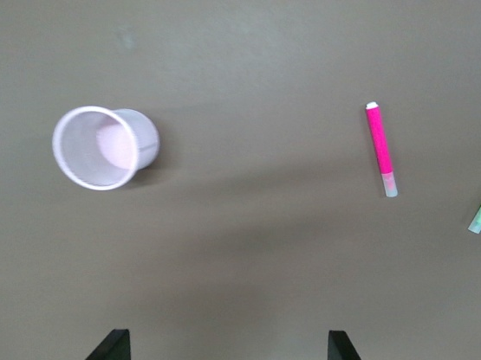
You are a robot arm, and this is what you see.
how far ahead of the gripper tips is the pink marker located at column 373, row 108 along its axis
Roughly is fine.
about 28 centimetres
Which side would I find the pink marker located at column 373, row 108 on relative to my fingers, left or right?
right
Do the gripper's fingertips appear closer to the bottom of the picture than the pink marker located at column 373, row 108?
yes
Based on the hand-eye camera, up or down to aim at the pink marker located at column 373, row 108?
up
